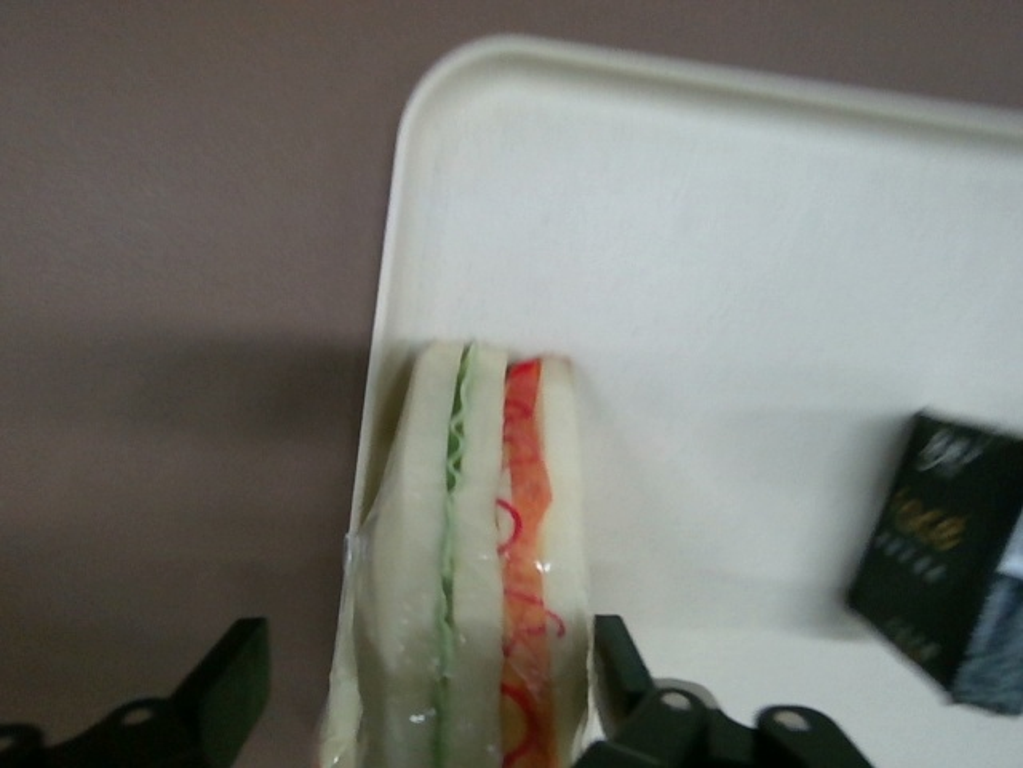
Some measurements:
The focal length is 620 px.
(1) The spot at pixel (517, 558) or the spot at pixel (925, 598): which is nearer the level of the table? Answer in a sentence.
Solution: Of the spot at pixel (517, 558) and the spot at pixel (925, 598), the spot at pixel (925, 598) is lower.
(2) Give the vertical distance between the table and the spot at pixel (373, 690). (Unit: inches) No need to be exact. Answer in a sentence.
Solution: Measured up from the table, the spot at pixel (373, 690) is at 3 inches.
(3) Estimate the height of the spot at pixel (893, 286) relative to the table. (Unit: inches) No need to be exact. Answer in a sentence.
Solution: Measured up from the table, the spot at pixel (893, 286) is at 0 inches.
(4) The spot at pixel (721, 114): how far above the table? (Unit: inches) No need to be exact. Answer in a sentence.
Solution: The spot at pixel (721, 114) is 0 inches above the table.
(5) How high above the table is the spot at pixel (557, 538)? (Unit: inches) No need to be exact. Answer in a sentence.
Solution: Relative to the table, the height of the spot at pixel (557, 538) is 2 inches.
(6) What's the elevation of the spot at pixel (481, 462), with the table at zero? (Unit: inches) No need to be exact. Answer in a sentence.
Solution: The spot at pixel (481, 462) is 2 inches above the table.
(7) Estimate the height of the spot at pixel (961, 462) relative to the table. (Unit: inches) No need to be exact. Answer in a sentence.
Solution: Measured up from the table, the spot at pixel (961, 462) is at 1 inch.
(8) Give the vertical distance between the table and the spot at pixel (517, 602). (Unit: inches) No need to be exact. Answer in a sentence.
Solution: Relative to the table, the height of the spot at pixel (517, 602) is 3 inches.
